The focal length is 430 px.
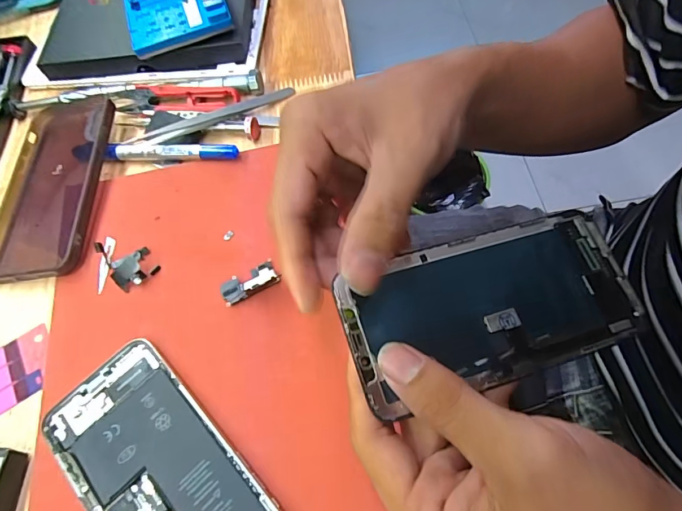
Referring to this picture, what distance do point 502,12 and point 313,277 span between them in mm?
1797

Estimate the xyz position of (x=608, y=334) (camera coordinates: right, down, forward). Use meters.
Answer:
(0.123, 0.036, 0.195)

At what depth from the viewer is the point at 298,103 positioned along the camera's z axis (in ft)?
0.608

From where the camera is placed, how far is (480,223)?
17.04 inches

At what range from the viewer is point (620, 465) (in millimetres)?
144

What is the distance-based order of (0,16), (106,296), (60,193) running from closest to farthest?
1. (106,296)
2. (60,193)
3. (0,16)

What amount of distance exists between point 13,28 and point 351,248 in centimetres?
45.2

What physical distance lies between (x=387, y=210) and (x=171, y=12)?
0.962 feet

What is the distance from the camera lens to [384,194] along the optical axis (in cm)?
17.0

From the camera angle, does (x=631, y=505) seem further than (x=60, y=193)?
No

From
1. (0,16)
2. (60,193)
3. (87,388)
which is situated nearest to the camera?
(87,388)

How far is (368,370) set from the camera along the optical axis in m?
0.180

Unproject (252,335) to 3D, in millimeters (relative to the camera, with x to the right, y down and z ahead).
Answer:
(-51, 46, 246)

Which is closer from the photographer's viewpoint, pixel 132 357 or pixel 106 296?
pixel 132 357

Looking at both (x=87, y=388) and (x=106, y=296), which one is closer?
(x=87, y=388)

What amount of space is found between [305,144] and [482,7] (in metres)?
1.759

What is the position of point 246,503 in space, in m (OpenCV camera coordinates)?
(-0.046, 0.119, 0.205)

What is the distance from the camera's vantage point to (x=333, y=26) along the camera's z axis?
372 millimetres

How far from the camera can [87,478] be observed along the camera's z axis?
217 millimetres

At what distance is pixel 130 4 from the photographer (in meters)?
0.350

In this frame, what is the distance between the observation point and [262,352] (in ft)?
0.792

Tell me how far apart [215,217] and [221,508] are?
0.171 metres

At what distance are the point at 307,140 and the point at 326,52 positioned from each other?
0.706 ft
